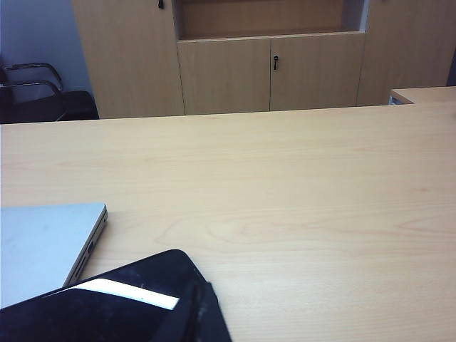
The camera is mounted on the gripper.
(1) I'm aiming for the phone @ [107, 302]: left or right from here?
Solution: left
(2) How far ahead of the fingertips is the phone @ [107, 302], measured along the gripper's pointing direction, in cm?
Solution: about 9.9 cm
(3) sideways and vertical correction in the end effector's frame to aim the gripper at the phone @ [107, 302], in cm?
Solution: 9.1 cm to the left, 13.9 cm down
